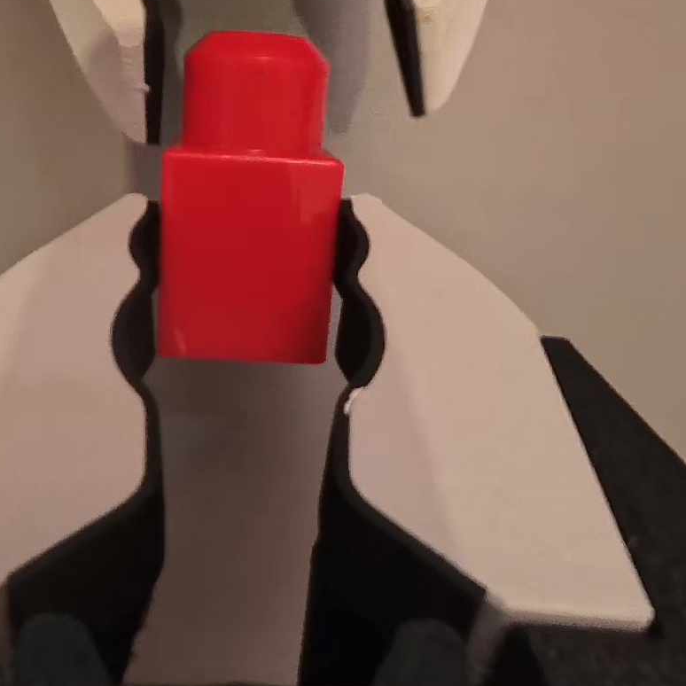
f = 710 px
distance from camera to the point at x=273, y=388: 229 mm
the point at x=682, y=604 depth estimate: 71 mm
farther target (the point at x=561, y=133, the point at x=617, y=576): The point at x=561, y=133
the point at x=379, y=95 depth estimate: 232 mm
